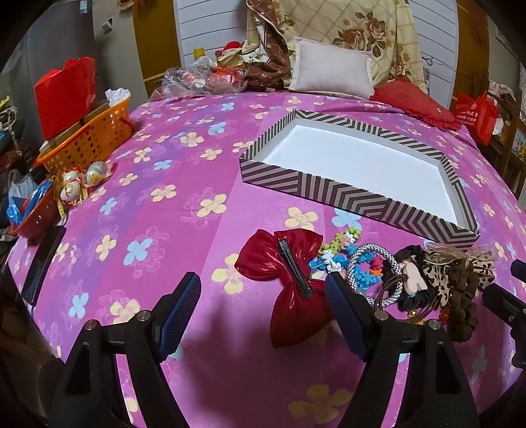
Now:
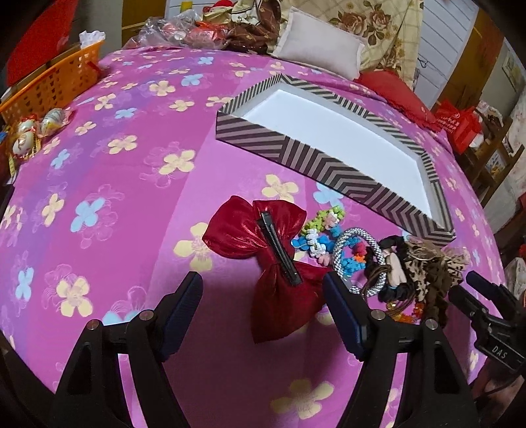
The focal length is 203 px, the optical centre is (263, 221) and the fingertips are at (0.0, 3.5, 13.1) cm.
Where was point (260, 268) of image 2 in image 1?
[283, 288]
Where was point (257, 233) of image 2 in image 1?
[277, 258]
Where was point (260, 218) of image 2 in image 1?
[279, 245]
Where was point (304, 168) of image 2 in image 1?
[321, 197]
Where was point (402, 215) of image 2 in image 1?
[419, 224]
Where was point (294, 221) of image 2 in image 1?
[310, 245]
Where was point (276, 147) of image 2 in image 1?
[293, 183]
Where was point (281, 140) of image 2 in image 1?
[296, 176]
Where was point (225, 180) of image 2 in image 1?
[252, 217]
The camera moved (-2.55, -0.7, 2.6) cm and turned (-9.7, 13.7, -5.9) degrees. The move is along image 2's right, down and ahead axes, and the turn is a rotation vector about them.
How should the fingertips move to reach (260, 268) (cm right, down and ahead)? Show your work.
Match in image 1: (283, 288)
Lens distortion: small
Without the rotation = (283, 288) rotated by (9.7, -13.7, 5.9) degrees = (229, 251)
Disparity in x = 229 - 260 = -31 px
Pixels from centre = 229 - 263 = -34 px
Depth = (focal length * move right - pixels from centre * move ahead) / disparity = (203 * (-2.55) - (-34) * 2.6) / (-31) = (-517.65 - (-88.4)) / (-31) = -429.25 / (-31) = 13.8 cm
Right of the camera = (x - centre x) * depth / focal length = (260 - 263) * 13.8 / 203 = -0.2 cm
Down from the camera = (y - centre y) * depth / focal length = (268 - 221) * 13.8 / 203 = 3.2 cm
Offset = (right, down, depth) - fingertips = (-0.2, 3.2, 13.8) - (0.0, 3.5, 13.1) = (-0.2, -0.3, 0.7) cm
Between the fingers? maybe
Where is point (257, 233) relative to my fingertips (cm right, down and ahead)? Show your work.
Match in image 1: (277, 258)
Lens distortion: small
Without the rotation = (277, 258) rotated by (9.7, -13.7, 5.9) degrees = (226, 222)
Disparity in x = 226 - 257 = -31 px
Pixels from centre = 226 - 263 = -37 px
Depth = (focal length * move right - pixels from centre * move ahead) / disparity = (203 * (-2.55) - (-37) * 2.6) / (-31) = (-517.65 - (-96.2)) / (-31) = -421.45 / (-31) = 13.6 cm
Right of the camera = (x - centre x) * depth / focal length = (257 - 263) * 13.6 / 203 = -0.4 cm
Down from the camera = (y - centre y) * depth / focal length = (233 - 221) * 13.6 / 203 = 0.8 cm
Offset = (right, down, depth) - fingertips = (-0.4, 0.8, 13.6) - (0.0, 3.5, 13.1) = (-0.4, -2.7, 0.5) cm
Between the fingers? no
